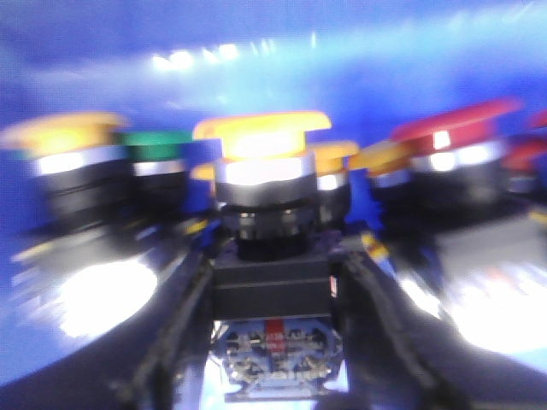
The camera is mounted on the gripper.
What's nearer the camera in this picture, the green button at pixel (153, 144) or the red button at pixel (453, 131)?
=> the red button
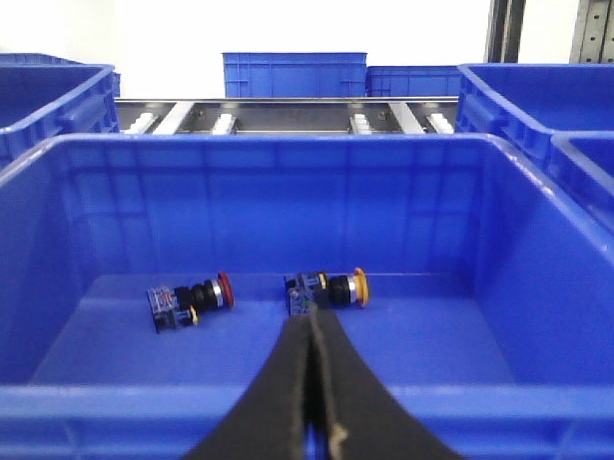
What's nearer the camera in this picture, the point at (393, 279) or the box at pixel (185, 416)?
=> the box at pixel (185, 416)
